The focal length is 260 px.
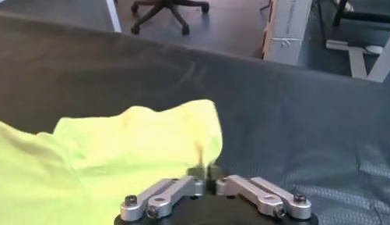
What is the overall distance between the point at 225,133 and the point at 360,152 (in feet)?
0.409

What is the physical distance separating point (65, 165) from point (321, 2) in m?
2.266

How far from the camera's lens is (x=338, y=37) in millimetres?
1664

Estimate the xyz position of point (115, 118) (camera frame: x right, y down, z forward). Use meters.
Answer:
(-0.086, 0.006, 0.275)

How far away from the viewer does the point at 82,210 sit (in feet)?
0.777

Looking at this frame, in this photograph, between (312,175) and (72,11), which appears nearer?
(312,175)

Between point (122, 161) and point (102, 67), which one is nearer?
point (122, 161)

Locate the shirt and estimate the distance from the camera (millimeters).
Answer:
[37, 173], 233 millimeters

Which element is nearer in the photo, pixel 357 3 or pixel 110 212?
pixel 110 212

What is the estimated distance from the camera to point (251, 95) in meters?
0.289

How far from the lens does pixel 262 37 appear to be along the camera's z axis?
177.0 centimetres

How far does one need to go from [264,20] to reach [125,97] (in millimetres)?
1858

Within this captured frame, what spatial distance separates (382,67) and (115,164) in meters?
1.301

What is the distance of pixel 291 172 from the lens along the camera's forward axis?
0.735 feet

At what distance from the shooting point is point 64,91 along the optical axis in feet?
1.012

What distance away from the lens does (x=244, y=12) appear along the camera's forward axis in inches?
79.03

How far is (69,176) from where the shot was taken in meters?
0.250

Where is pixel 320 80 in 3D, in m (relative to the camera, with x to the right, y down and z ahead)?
(0.147, -0.038, 0.300)
